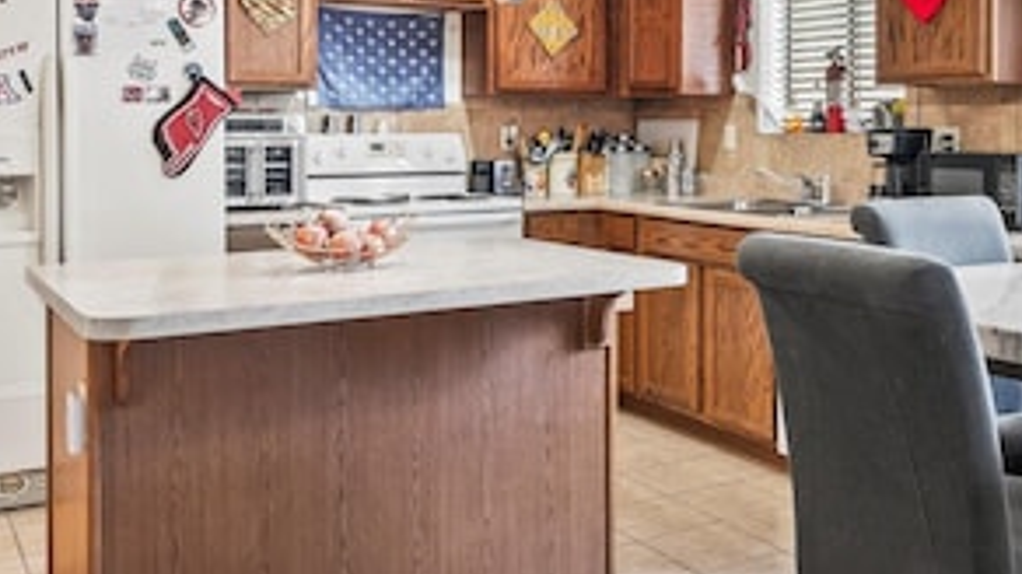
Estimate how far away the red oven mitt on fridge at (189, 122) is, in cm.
413.5
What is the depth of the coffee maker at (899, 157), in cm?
425.8
